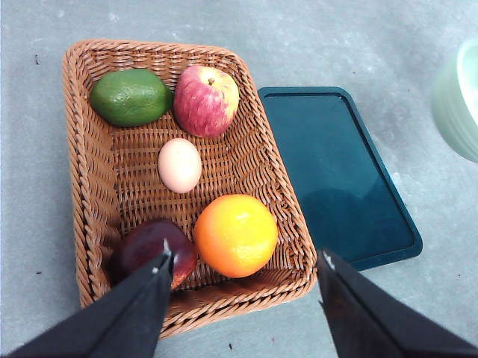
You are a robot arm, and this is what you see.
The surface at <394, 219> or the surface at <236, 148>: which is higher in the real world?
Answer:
The surface at <236, 148> is higher.
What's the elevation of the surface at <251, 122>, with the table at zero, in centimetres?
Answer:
Its height is 5.3 cm.
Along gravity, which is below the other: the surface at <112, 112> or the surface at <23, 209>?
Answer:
The surface at <23, 209> is lower.
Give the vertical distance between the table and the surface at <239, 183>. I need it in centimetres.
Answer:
It's 1.5 cm up.
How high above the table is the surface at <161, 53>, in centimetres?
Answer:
Its height is 6.0 cm.
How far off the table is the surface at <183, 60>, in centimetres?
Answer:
Its height is 5.5 cm.
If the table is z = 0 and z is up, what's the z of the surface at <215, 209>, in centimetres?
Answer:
Its height is 6.5 cm.
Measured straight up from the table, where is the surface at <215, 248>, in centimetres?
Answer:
Its height is 6.1 cm.
